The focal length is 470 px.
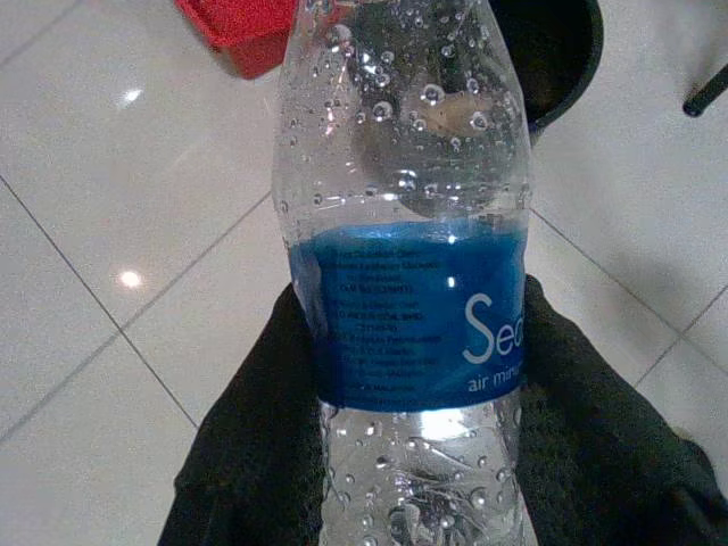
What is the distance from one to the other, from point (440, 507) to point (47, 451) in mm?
761

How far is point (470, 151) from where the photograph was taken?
0.069 meters

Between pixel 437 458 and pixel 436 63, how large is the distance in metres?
0.063

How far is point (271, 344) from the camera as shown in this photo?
0.252 feet

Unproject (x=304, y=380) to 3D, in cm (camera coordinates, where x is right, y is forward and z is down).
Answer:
(-1.0, 7.2, 1.7)

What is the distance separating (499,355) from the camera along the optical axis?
7.1cm

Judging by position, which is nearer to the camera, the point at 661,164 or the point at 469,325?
the point at 469,325

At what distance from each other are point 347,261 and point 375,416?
0.025 meters

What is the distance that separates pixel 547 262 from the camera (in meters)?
0.627

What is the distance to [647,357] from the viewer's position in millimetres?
596

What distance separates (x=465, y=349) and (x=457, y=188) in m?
0.024

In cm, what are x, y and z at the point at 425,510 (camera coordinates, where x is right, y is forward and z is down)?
(1.0, 7.8, 4.0)

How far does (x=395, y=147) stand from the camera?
77mm

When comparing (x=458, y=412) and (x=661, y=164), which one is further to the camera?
(x=661, y=164)

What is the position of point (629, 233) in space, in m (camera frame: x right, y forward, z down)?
(0.359, 0.628, -0.052)

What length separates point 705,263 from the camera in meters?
0.615

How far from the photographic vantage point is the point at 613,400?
6.4cm

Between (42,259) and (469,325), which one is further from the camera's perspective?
(42,259)

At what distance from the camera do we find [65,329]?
0.681 m

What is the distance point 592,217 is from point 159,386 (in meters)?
0.644

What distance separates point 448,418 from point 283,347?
0.028 m
